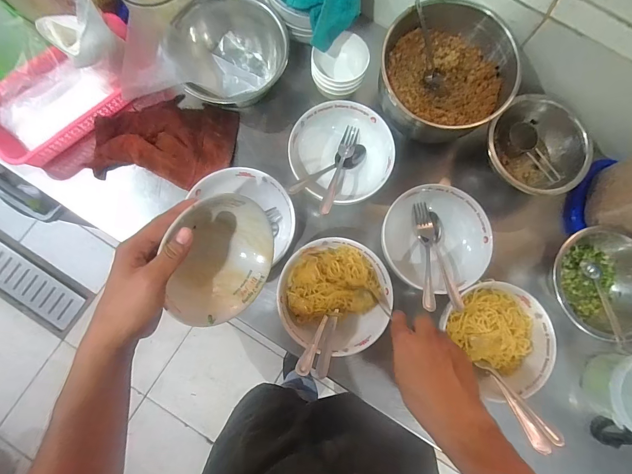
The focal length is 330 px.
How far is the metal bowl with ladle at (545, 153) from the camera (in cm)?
56.6
